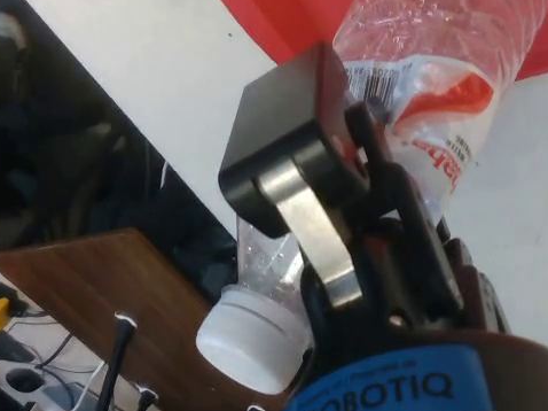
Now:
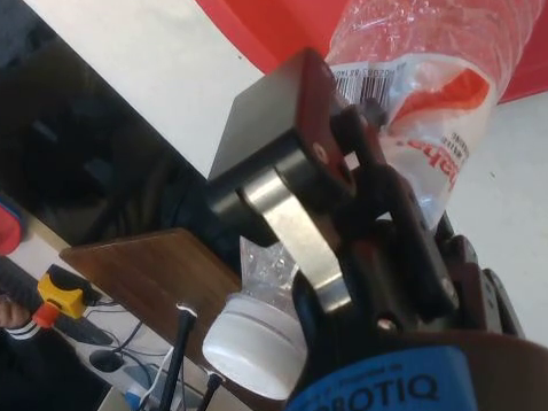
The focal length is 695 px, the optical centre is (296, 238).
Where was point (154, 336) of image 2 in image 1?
[83, 351]
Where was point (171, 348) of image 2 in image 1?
[100, 364]
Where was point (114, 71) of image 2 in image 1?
[88, 48]
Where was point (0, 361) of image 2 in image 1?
out of view
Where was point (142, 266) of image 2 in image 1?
[82, 271]
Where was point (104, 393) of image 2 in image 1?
out of view
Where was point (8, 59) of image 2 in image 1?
out of view
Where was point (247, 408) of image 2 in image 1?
out of view
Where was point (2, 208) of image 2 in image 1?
out of view
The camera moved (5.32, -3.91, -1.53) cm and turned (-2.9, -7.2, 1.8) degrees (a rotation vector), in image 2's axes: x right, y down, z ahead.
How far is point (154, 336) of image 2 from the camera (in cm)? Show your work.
Same point in image 1: (83, 351)
Lens distortion: small
Without the rotation = (83, 351) rotated by (2.9, 7.2, -1.8) degrees = (180, 317)
Parallax in x = 180 - 154 = 26 px
Pixels from centre = 180 - 296 = -116 px
Depth = (focal length * move right - pixels from centre * move ahead) / parallax = (695 * 5.32 - (-116) * (-1.53)) / 26 = (3697.4 - 177.48) / 26 = 3519.92 / 26 = 135.4 cm
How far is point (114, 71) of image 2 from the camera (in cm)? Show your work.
Same point in image 1: (88, 48)
Lens distortion: small
Without the rotation = (88, 48) rotated by (2.9, 7.2, -1.8) degrees = (172, 21)
Parallax in x = 172 - 114 = 58 px
Pixels from centre = 172 - 296 = -124 px
Depth = (focal length * move right - pixels from centre * move ahead) / parallax = (695 * 5.32 - (-124) * (-1.53)) / 58 = (3697.4 - 189.72) / 58 = 3507.68 / 58 = 60.5 cm
